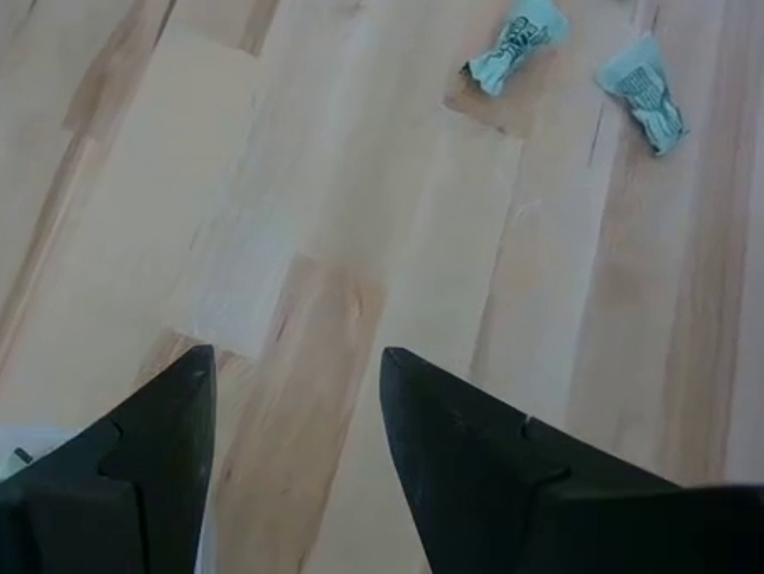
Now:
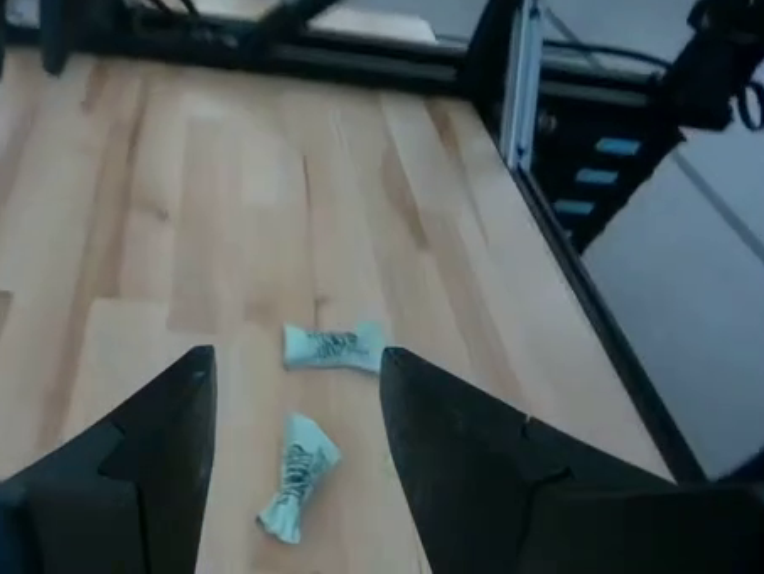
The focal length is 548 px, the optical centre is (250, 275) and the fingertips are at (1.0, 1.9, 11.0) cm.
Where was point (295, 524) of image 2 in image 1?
[501, 78]
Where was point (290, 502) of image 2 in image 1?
[504, 57]
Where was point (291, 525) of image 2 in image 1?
[496, 77]
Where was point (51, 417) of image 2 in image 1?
out of view
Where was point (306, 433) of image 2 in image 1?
[535, 8]
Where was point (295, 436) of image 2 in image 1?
[523, 10]
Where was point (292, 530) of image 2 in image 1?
[496, 82]
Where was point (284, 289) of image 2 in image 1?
out of view
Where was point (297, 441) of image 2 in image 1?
[524, 14]
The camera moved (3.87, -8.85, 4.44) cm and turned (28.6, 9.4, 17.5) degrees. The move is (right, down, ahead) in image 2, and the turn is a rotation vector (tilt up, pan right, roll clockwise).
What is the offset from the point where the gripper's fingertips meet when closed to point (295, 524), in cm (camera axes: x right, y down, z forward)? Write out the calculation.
Match in image 1: (501, 78)
Lens distortion: small
Without the rotation = (501, 78) rotated by (-28.6, -9.4, -17.5) degrees = (363, 314)
Parallax in y = 314 − 524 = -210 px
Pixels from centre = 314 − 275 = 39 px
Depth = (focal length × move down − pixels from centre × move ahead) / parallax = (548 × (-8.85) − 39 × 4.44) / (-210) = (-4849.8 − 173.16) / (-210) = -5022.96 / (-210) = 23.9 cm
Right of the camera = (x − centre x) × depth / focal length = (295 − 250) × 23.9 / 548 = 2.0 cm
Down from the camera = (y − centre y) × depth / focal length = (524 − 275) × 23.9 / 548 = 10.9 cm
From the fingertips = (right, down, depth) − fingertips = (2.0, 10.9, 23.9) − (1.0, 1.9, 11.0) = (1.0, 9.0, 12.9) cm
Would the fingertips close on that exact spot? no
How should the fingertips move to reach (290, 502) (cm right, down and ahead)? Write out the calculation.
Match in image 1: (504, 57)
Lens distortion: small
Without the rotation = (504, 57) rotated by (-28.6, -9.4, -17.5) degrees = (358, 297)
Parallax in y = 297 − 502 = -205 px
Pixels from centre = 297 − 275 = 22 px
Depth = (focal length × move down − pixels from centre × move ahead) / parallax = (548 × (-8.85) − 22 × 4.44) / (-205) = (-4849.8 − 97.68) / (-205) = -4947.48 / (-205) = 24.1 cm
Right of the camera = (x − centre x) × depth / focal length = (290 − 250) × 24.1 / 548 = 1.8 cm
Down from the camera = (y − centre y) × depth / focal length = (502 − 275) × 24.1 / 548 = 10.0 cm
From the fingertips = (right, down, depth) − fingertips = (1.8, 10.0, 24.1) − (1.0, 1.9, 11.0) = (0.8, 8.1, 13.1) cm
Would the fingertips close on that exact spot? no
